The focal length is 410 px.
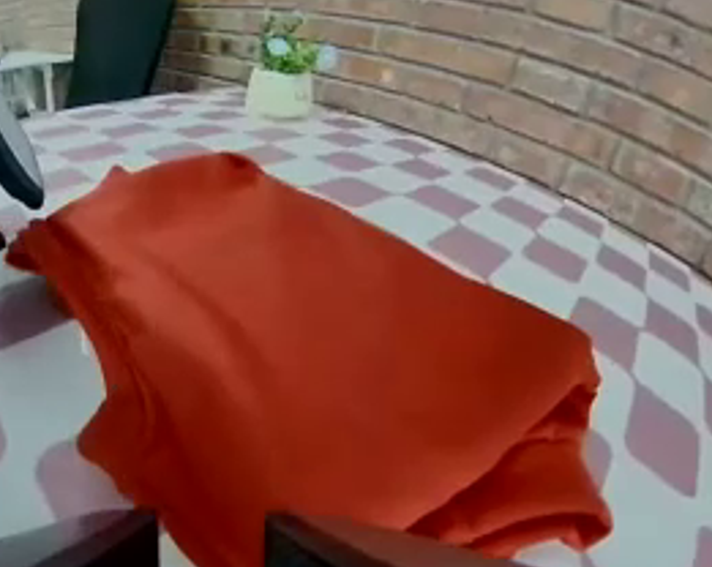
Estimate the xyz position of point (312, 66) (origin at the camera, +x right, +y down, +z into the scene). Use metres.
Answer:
(-0.056, -0.367, 0.668)

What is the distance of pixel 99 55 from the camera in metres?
0.965

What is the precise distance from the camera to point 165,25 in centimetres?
85.0

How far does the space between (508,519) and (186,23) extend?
1.245 meters

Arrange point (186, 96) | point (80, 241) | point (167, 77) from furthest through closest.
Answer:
point (167, 77)
point (186, 96)
point (80, 241)

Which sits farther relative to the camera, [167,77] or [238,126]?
[167,77]

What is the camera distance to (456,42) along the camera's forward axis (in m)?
0.667

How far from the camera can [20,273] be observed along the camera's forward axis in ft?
0.745

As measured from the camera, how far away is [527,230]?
1.633 ft

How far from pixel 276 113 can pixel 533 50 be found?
42.2 cm

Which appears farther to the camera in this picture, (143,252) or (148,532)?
(143,252)

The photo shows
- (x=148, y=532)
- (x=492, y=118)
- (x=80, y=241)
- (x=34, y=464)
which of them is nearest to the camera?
(x=148, y=532)

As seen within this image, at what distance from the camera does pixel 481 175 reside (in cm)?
64.2

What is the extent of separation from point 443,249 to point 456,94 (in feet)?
1.402

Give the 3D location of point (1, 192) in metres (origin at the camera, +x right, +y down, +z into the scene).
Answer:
(-0.353, -0.105, 0.315)

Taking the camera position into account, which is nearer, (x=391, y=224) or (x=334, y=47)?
(x=391, y=224)

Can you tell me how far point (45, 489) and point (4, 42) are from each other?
3.173 m

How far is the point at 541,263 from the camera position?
17.00 inches

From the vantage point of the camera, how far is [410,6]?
2.232 ft

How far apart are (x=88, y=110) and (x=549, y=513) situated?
2.689 feet

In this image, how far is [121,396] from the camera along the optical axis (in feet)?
0.539

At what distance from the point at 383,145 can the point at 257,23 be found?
494 millimetres

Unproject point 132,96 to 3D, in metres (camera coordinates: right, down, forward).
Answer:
(-0.555, -0.513, 0.929)
